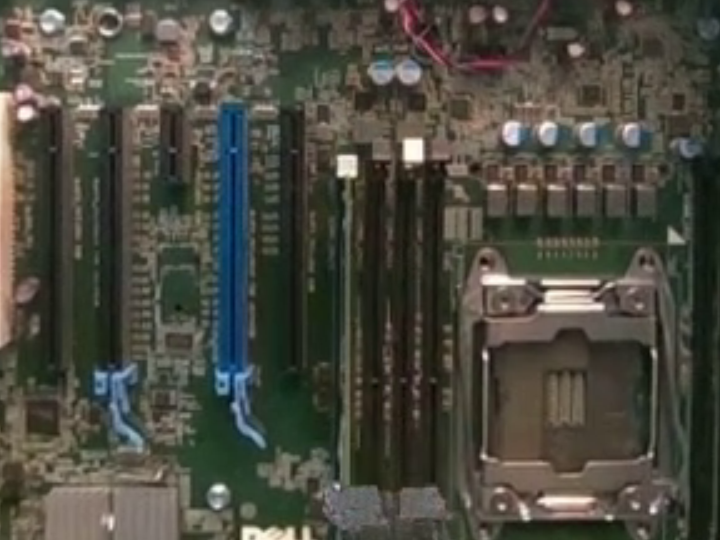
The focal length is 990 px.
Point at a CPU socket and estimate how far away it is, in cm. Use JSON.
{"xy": [561, 356], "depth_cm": 34.1}
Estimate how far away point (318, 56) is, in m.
0.343
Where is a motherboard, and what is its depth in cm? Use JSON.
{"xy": [438, 213], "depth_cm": 34.0}
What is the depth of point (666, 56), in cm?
34.5
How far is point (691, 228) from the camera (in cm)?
34.6
